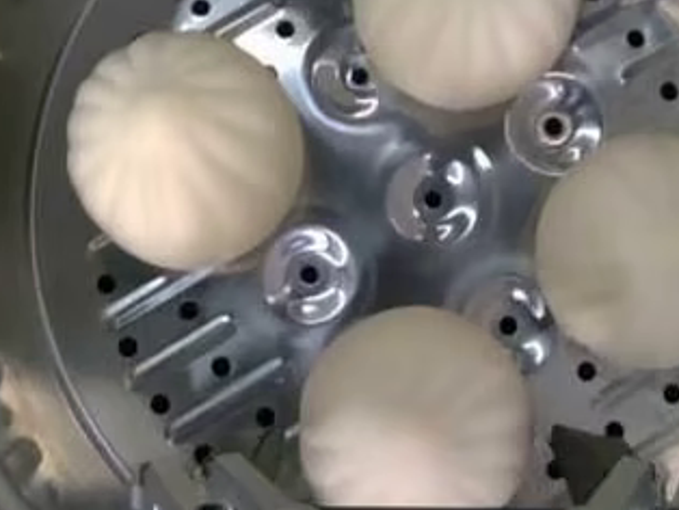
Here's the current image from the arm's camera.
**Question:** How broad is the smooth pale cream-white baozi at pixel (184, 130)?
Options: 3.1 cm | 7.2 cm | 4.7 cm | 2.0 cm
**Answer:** 7.2 cm

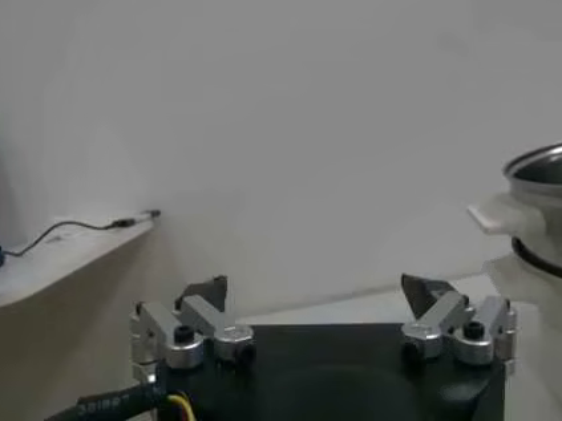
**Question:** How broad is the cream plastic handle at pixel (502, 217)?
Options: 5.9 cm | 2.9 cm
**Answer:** 5.9 cm

